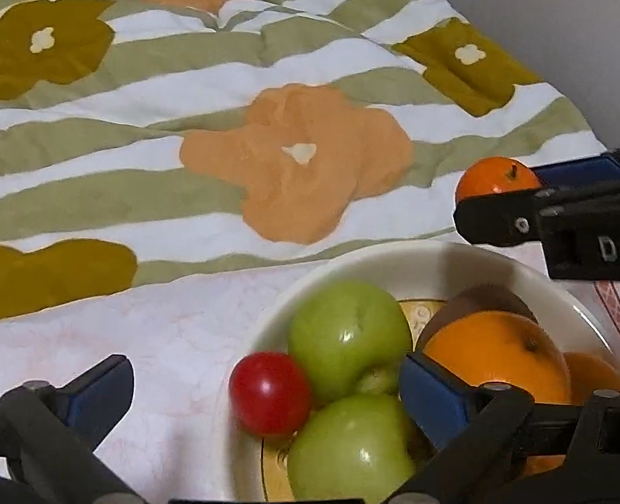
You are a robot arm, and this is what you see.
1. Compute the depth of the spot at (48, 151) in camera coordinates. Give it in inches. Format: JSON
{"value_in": 22.2}
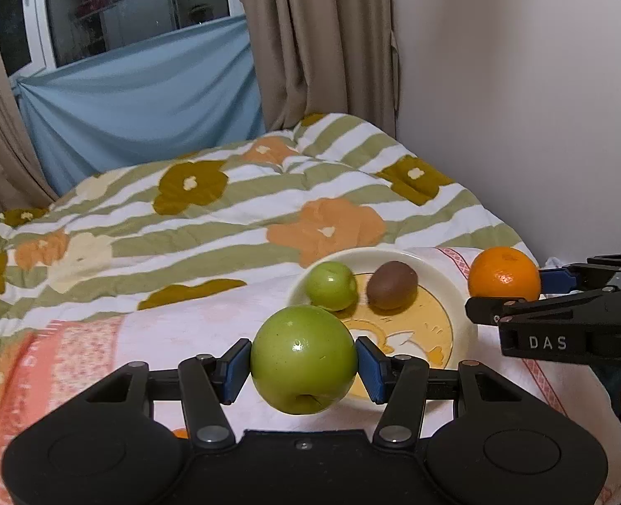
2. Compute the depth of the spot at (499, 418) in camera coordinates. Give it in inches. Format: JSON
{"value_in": 2.2}
